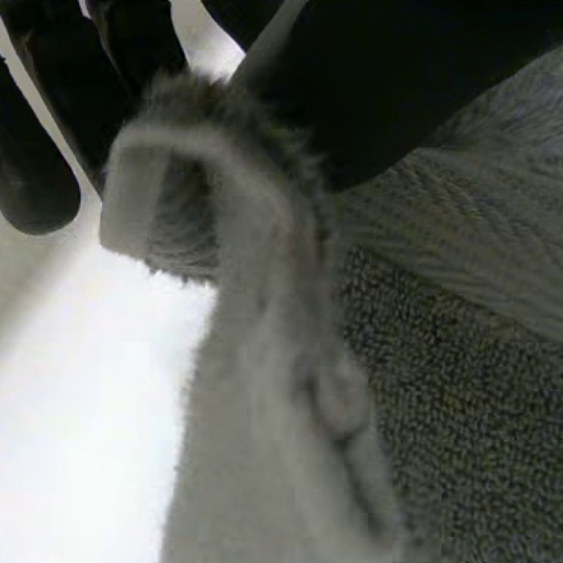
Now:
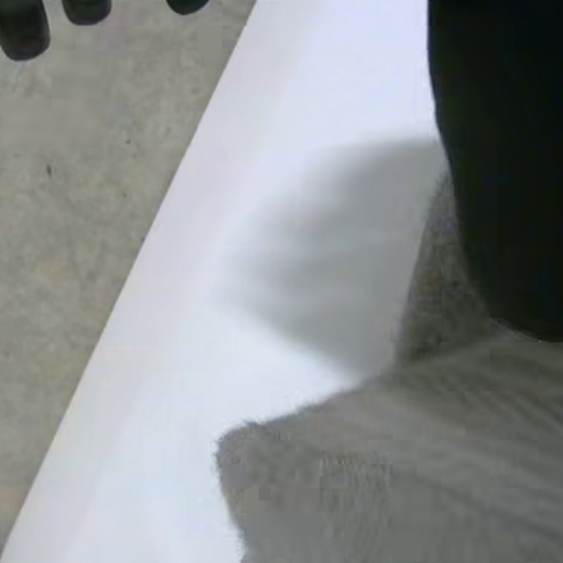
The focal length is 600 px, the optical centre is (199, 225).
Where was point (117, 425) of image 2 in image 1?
[48, 361]
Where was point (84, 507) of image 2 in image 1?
[11, 423]
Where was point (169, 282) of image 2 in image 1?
[107, 252]
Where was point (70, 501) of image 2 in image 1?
out of view
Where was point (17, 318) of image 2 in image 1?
out of view
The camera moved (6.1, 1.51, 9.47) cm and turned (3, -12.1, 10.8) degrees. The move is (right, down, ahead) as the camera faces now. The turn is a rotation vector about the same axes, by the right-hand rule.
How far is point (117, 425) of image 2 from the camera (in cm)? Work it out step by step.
Match in image 1: (48, 361)
Lens distortion: small
With the camera's turn undone = (48, 361) rotated by (-3, 12.1, -10.8) degrees = (206, 404)
Parallax in x = 206 - 117 = 89 px
Pixels from centre = 206 - 199 = 7 px
Depth = (focal length × move right - pixels from centre × move ahead) / parallax = (600 × 6.1 - 7 × 9.47) / 89 = (3660 - 66.29) / 89 = 3593.71 / 89 = 40.4 cm
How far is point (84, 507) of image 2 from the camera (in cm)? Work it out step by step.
Match in image 1: (11, 423)
Lens distortion: small
With the camera's turn undone = (11, 423) rotated by (-3, 12.1, -10.8) degrees = (182, 470)
Parallax in x = 182 - 84 = 98 px
Pixels from centre = 182 - 199 = -17 px
Depth = (focal length × move right - pixels from centre × move ahead) / parallax = (600 × 6.1 - (-17) × 9.47) / 98 = (3660 - (-160.99)) / 98 = 3820.99 / 98 = 39.0 cm
